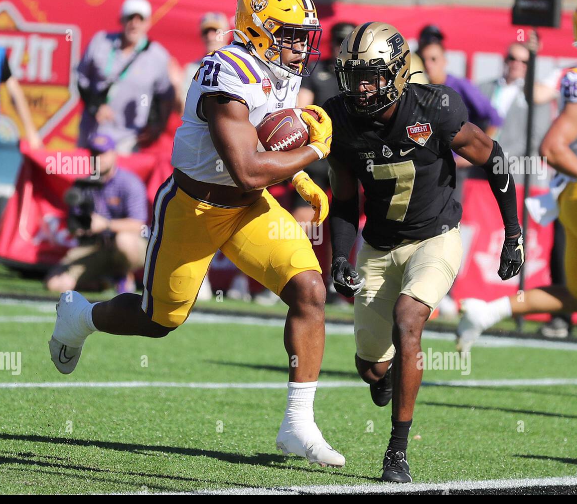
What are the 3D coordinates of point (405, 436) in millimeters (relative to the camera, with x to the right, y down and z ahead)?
(491, 778, 4686)

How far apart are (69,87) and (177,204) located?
8.98 metres

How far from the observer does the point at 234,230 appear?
16.5ft

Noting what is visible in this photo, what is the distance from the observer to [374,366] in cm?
559

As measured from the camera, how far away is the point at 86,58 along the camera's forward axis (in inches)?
465

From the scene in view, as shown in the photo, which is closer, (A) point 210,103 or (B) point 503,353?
(A) point 210,103

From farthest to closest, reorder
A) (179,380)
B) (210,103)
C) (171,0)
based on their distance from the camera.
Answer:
(171,0) → (179,380) → (210,103)

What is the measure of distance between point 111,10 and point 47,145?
1.87 meters

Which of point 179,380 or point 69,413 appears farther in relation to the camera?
point 179,380

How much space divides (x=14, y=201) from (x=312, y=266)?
7.30m

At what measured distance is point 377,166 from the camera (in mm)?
5127

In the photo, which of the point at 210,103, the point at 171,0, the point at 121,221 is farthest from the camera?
the point at 171,0

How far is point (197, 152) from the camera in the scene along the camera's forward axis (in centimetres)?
493

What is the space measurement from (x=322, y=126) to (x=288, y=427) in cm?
130

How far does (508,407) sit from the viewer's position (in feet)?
21.7

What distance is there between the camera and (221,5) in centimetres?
1238

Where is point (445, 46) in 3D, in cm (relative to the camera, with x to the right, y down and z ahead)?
(170, -222, 1205)

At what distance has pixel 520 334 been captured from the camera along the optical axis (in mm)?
9681

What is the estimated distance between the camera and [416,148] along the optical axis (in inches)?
200

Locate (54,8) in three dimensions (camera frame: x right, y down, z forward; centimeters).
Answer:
(-275, -287, 1316)

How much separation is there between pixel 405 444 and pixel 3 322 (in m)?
4.78

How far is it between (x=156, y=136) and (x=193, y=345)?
4.03 meters

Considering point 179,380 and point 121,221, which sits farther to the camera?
point 121,221
